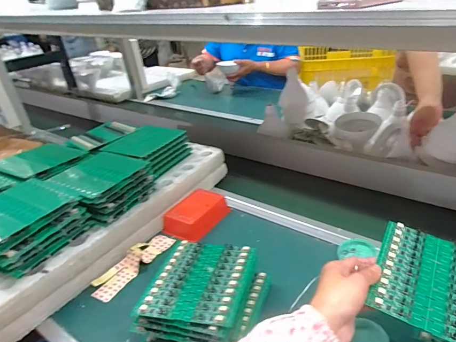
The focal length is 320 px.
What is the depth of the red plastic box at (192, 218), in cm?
69.2
